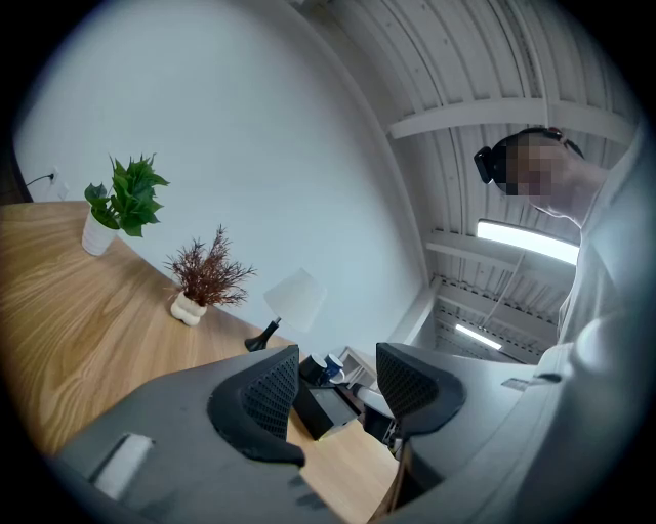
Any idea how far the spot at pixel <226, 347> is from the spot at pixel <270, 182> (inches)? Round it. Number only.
36
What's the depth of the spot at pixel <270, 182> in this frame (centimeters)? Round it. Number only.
89
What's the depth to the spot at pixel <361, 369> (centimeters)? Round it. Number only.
186
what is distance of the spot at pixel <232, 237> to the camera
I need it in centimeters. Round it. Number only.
84
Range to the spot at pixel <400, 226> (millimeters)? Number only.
1752
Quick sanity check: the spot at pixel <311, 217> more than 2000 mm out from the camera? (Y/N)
N
